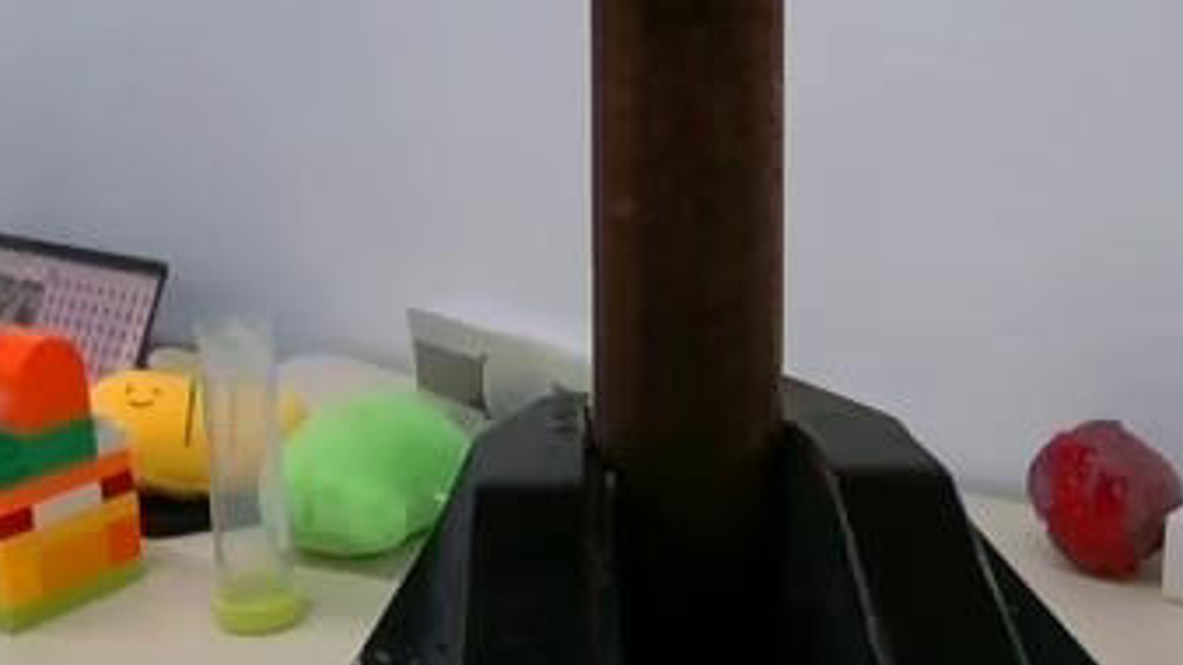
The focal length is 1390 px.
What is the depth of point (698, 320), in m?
0.082
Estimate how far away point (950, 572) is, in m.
0.070
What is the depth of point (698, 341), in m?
0.082
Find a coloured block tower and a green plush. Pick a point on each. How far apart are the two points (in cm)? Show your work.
Coloured block tower: pixel (43, 467), depth ≈ 55.4 cm
Green plush: pixel (372, 467), depth ≈ 58.8 cm
Difference in the image plane ≈ 12.9 cm
Depth difference = 58.8 − 55.4 = 3.4 cm
Total distance = √(difference in the image plane² + depth difference²) = √(12.9² + 3.4²) = 13.3 cm
